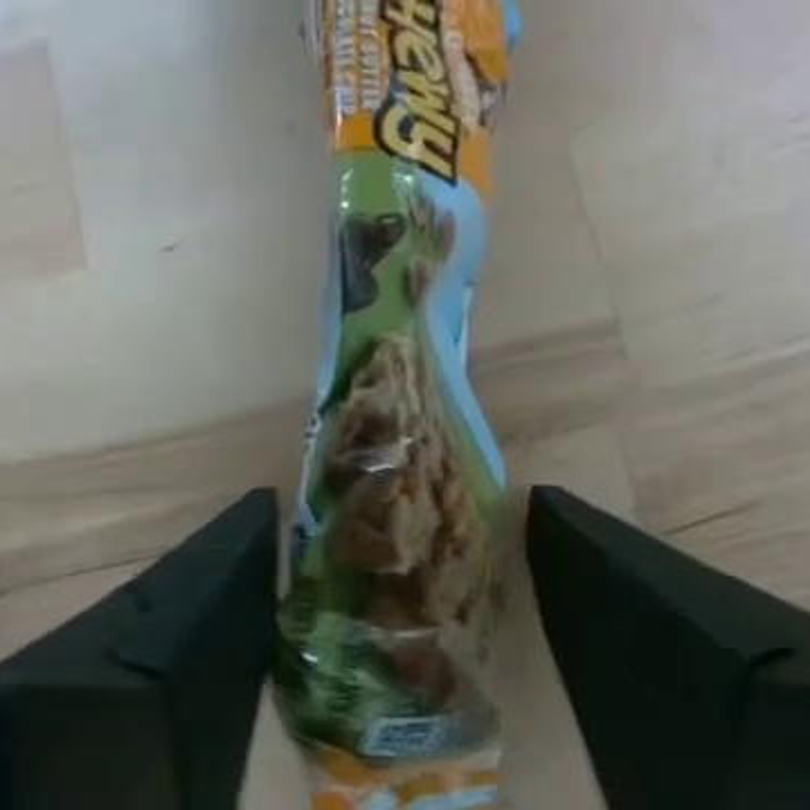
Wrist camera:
The horizontal offset in the image from the tool tip to the granola bar at (394, 385) is 0.6 cm left.
